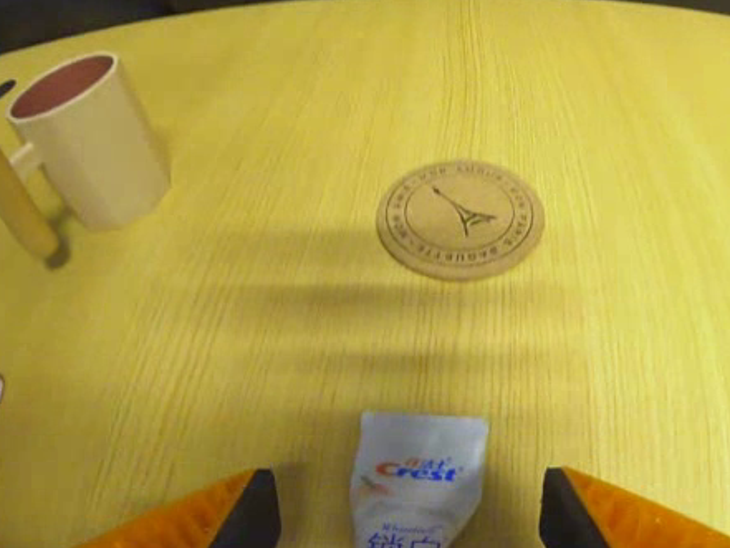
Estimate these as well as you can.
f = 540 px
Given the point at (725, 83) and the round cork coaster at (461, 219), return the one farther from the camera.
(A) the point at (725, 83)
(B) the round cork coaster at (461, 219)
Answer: (A)
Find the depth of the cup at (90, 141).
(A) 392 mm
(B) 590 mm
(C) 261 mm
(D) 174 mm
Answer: (C)
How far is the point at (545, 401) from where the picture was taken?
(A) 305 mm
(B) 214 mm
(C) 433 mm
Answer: (B)
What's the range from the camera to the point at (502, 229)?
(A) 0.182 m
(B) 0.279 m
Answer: (B)
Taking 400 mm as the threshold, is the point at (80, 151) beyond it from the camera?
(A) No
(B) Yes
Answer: (A)
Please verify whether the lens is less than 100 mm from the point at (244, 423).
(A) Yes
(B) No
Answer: (B)
